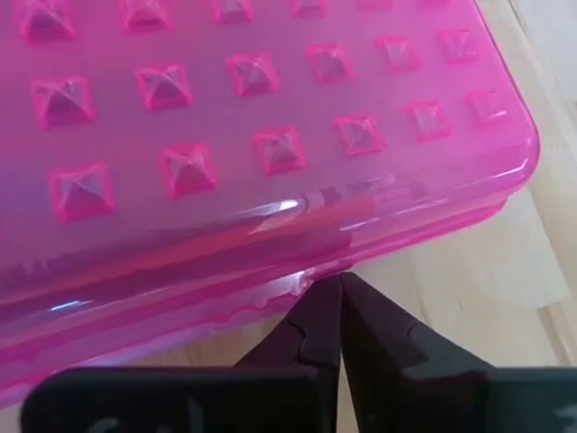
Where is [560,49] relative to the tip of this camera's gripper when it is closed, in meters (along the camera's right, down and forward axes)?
(0.130, -0.107, 0.092)

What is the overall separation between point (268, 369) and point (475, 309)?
0.136 meters

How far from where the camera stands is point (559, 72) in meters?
0.195

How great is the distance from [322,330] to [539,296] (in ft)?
0.430

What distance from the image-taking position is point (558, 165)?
178 millimetres

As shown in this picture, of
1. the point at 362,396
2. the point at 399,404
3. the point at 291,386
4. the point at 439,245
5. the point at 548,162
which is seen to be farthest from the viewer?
the point at 548,162

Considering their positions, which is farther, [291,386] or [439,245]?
[439,245]

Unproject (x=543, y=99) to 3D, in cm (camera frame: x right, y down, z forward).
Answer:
(12.6, -5.8, 18.7)

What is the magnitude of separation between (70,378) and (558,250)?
18.9cm

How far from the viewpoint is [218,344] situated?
12.7 centimetres

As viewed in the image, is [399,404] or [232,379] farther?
[399,404]

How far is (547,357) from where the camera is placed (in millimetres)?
150

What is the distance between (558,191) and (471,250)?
0.059 m

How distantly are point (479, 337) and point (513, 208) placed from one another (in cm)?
5.9

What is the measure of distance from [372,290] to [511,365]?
9.5 cm

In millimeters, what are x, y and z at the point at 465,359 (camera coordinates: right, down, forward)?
(28, 22, 59)

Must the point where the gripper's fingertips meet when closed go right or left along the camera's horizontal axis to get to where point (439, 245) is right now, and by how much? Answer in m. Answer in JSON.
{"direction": "right", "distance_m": 0.045}

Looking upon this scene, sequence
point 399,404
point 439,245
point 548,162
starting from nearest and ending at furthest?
1. point 399,404
2. point 439,245
3. point 548,162

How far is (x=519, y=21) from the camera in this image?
0.199 meters

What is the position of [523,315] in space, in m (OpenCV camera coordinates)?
(0.094, 0.040, 0.152)

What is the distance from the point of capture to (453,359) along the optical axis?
0.059m

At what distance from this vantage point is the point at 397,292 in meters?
0.143

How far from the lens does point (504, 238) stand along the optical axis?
160 millimetres

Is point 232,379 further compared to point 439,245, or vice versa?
point 439,245

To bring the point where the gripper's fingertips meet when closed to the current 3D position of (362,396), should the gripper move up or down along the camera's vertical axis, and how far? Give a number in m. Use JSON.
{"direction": "down", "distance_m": 0.018}

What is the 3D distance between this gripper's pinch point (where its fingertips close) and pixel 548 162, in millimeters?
135

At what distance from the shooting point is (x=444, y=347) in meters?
0.063
